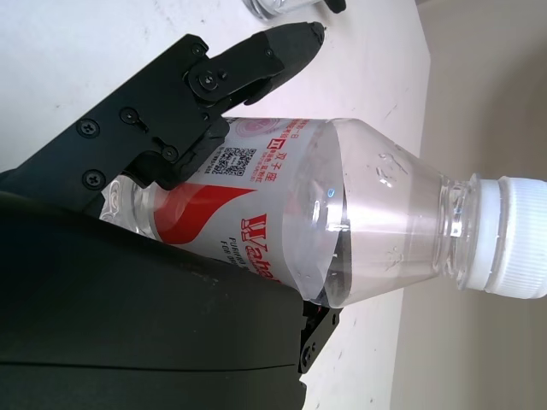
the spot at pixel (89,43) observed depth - 6.8 inches
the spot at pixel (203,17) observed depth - 9.5 inches
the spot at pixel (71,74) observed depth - 6.6 inches
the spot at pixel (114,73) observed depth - 7.3 inches
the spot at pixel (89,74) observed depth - 6.8 inches
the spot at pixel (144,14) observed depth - 7.9 inches
